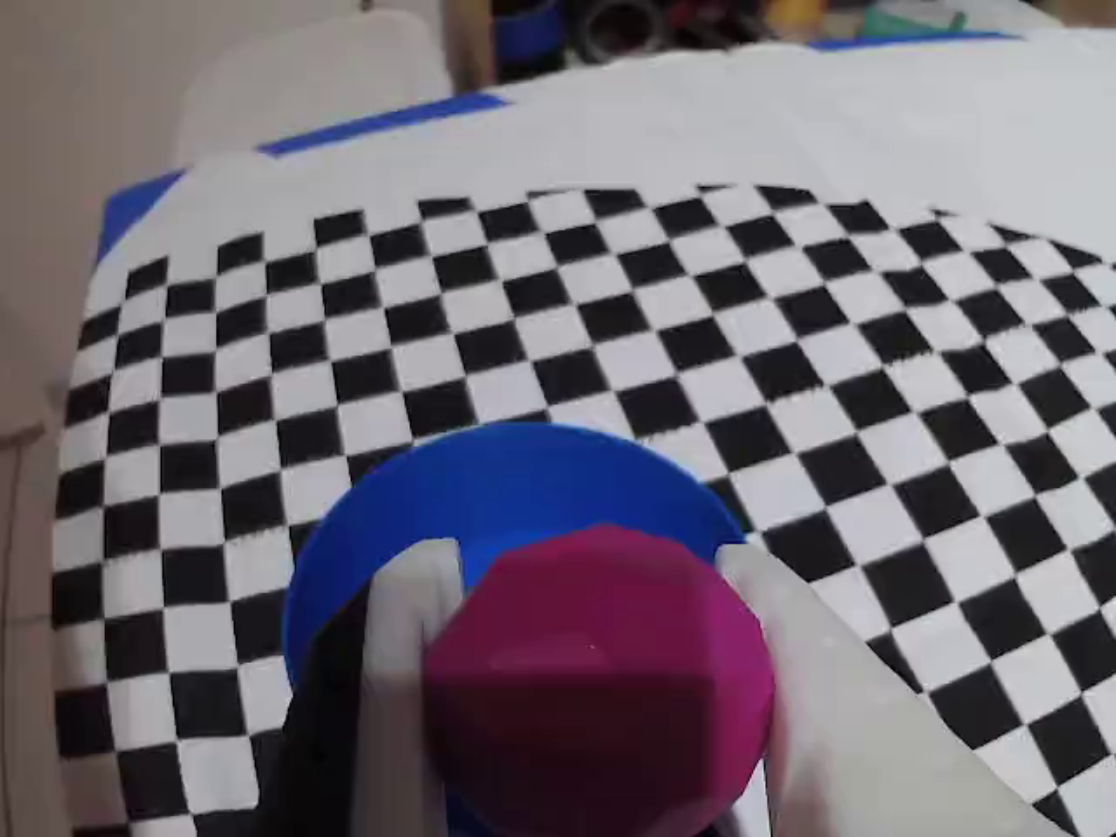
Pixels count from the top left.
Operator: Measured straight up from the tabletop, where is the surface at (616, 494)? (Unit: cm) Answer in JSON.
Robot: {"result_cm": 2.0}
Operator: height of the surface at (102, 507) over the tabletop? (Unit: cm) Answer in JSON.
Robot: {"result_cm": 0.0}
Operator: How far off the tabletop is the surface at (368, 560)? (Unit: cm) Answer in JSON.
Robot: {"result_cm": 1.8}
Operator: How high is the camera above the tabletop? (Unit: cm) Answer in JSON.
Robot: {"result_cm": 21.1}
